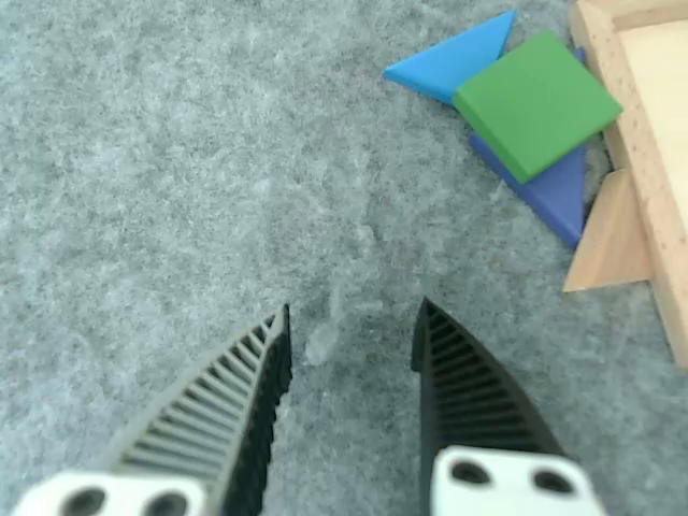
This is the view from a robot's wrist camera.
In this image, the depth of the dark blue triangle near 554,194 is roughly 15 centimetres.
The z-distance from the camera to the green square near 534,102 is 14 centimetres.
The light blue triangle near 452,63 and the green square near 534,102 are 3 centimetres apart.
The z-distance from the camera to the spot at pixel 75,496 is 7 centimetres.
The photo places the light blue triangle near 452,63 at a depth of 15 centimetres.
